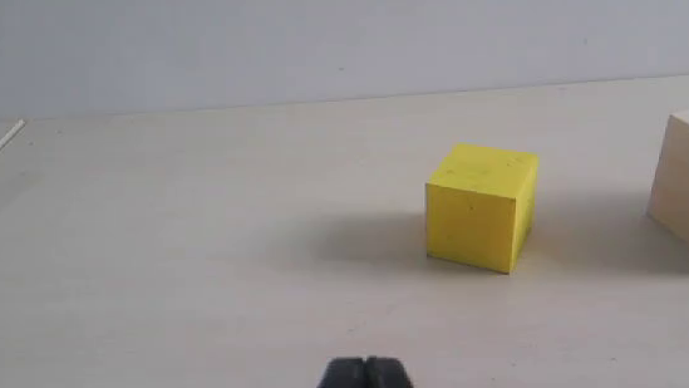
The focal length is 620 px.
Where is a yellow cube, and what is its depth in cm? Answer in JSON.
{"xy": [480, 192], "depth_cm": 38.4}
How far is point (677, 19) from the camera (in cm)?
62.2
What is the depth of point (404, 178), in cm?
52.0
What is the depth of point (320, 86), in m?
0.65
